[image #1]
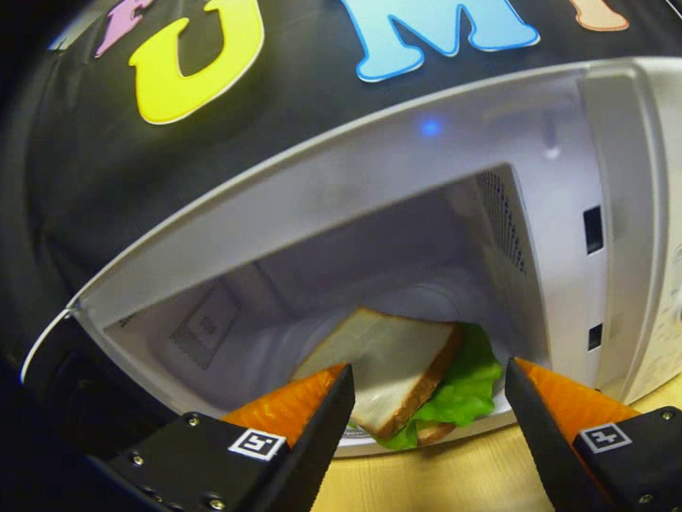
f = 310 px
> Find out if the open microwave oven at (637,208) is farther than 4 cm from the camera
yes
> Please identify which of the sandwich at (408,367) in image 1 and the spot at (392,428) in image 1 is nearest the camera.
the spot at (392,428) in image 1
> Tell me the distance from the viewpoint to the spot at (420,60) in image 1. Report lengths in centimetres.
35.6 cm
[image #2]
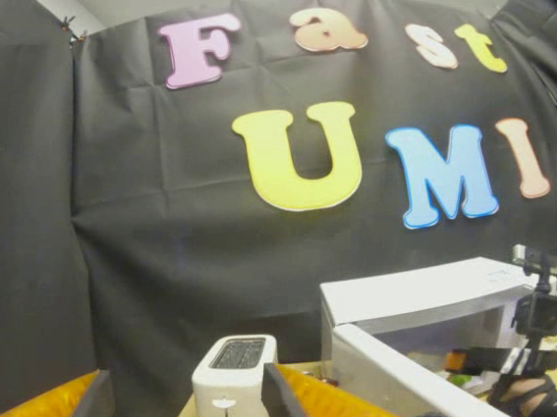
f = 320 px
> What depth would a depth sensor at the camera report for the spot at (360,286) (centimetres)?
64.3 cm
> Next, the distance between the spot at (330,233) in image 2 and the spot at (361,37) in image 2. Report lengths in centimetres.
80.7 cm
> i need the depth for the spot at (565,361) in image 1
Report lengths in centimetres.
12.5 cm
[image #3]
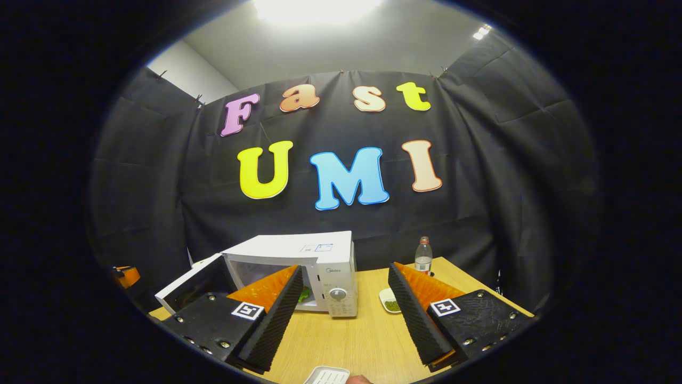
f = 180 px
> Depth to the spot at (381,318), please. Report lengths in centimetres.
35.4 cm
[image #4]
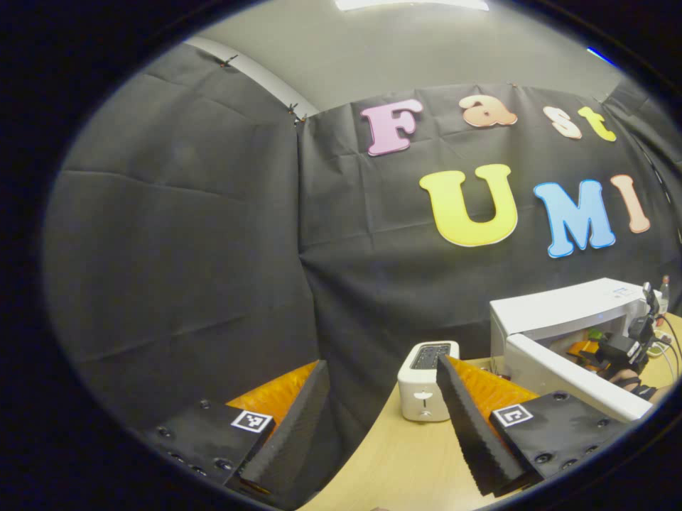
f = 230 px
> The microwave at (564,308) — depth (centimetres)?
30.6 cm
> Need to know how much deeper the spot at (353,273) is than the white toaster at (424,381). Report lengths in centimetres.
45.2 cm
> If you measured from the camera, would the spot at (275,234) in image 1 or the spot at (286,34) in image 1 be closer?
the spot at (275,234) in image 1
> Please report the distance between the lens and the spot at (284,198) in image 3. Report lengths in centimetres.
76.9 cm
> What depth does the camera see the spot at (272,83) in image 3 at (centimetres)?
82.9 cm
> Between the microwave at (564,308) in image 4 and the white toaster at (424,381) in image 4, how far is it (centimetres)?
37.3 cm
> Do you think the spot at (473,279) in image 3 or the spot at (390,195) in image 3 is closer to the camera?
the spot at (473,279) in image 3
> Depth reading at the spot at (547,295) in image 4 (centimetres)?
42.8 cm
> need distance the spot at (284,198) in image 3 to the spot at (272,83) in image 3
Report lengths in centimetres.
87.3 cm
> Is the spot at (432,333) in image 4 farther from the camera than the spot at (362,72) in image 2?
no
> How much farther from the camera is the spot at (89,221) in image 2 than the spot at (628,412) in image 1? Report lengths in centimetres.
73.9 cm
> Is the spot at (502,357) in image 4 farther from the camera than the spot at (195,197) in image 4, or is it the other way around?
the spot at (195,197) in image 4
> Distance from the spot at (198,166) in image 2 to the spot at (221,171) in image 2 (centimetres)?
6.8 cm
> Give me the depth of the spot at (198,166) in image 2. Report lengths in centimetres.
86.3 cm
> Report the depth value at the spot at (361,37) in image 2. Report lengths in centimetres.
97.4 cm
